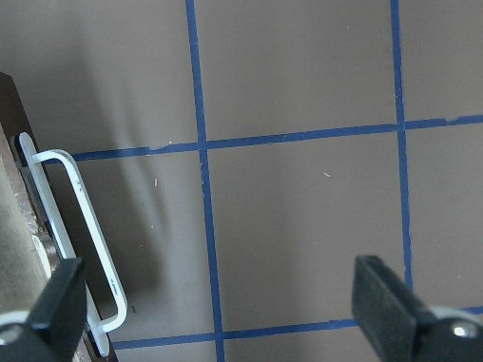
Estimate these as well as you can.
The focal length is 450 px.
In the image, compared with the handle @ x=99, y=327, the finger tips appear higher.
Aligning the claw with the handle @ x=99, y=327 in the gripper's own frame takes 3.7 inches to the left and 6.1 inches down.
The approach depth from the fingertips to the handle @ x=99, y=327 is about 8.1 inches.
